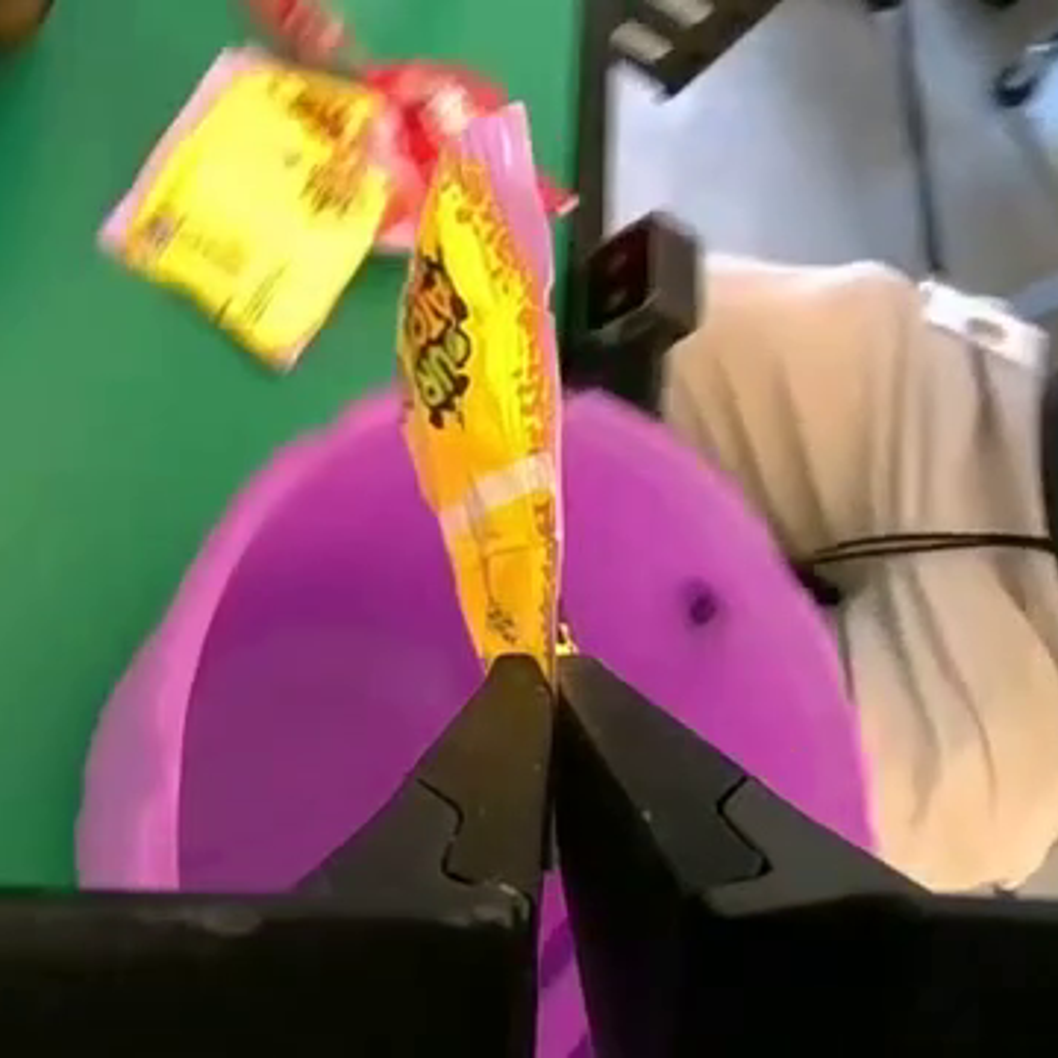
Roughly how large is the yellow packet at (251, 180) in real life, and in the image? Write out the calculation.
Actual size ≈ 7.8 cm
Endpoints: (170, 126), (363, 256)
Size in pixels = √((363 - 170)² + (256 - 126)²) = 233 px
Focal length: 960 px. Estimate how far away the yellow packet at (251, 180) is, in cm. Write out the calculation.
Depth = focal length · actual size / size in pixels = 960 · 7.8 / 233 = 32.1 cm
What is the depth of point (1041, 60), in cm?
256.2
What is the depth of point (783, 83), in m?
2.054
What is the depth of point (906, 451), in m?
0.687
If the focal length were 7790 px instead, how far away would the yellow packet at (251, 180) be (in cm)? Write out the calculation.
Depth = focal length · actual size / size in pixels = 7790 · 7.8 / 233 = 260.8 cm
